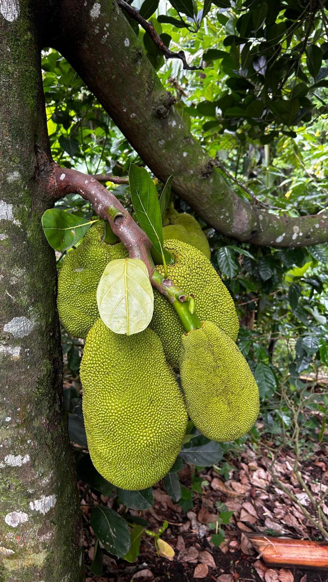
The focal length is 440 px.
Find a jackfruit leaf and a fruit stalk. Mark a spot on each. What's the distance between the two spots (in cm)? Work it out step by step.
Jackfruit leaf: pixel (147, 207), depth ≈ 89.2 cm
Fruit stalk: pixel (121, 229), depth ≈ 90.3 cm
Offset across the image ≈ 7.0 cm
Depth offset = 90.3 - 89.2 = 1.1 cm
Total distance = √(offset across the image² + depth offset²) = √(7.0² + 1.1²) = 7.1 cm
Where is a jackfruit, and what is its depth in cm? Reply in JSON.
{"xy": [130, 406], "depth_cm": 86.2}
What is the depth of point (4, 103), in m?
0.822
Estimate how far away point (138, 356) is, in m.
0.886
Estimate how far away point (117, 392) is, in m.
0.865
